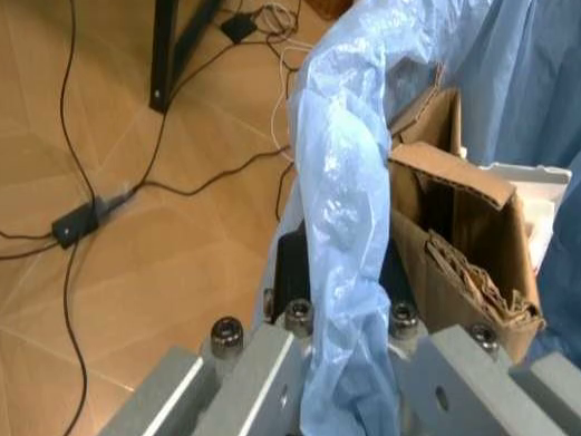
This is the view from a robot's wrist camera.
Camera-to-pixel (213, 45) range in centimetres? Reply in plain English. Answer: Close to 149 cm.
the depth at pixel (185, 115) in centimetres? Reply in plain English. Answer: About 127 cm.
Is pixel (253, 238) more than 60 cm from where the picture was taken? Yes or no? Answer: yes
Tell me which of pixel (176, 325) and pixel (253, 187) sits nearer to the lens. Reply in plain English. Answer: Pixel (176, 325).
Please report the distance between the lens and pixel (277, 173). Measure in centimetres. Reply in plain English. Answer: Around 129 cm.
